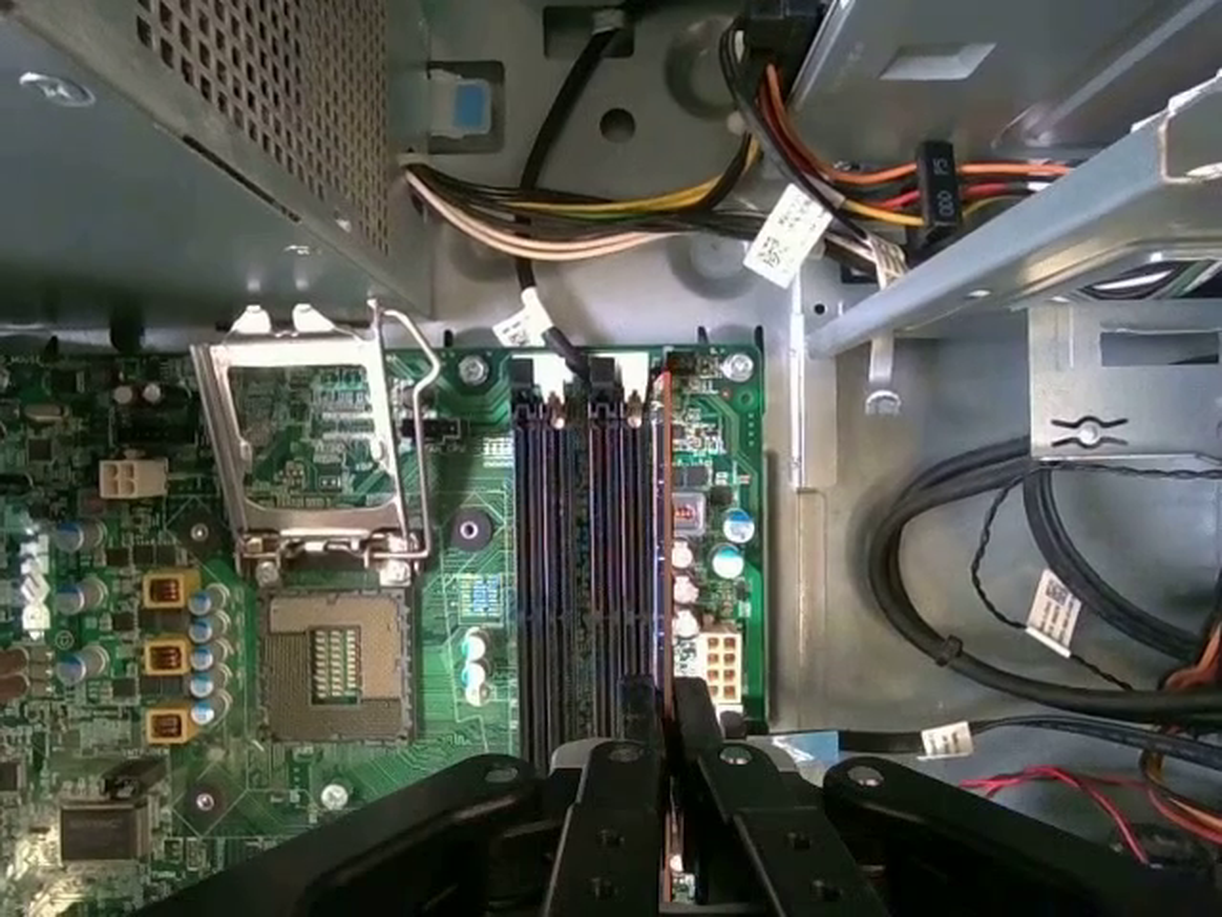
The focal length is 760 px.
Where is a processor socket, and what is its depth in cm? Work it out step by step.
Position in the image: (335, 661)
Endpoints: (264, 668), (411, 665)
Size in the image = √((411 − 264)² + (668 − 665)²) = 147 px
Physical size ≈ 4.0 cm
Depth = focal length × physical size / size in the image = 760 × 4.0 / 147 = 20.7 cm
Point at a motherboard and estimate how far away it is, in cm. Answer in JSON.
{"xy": [115, 574], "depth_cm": 20.8}
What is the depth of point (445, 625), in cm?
20.8
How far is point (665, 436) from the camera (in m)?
0.201
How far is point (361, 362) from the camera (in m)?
0.185
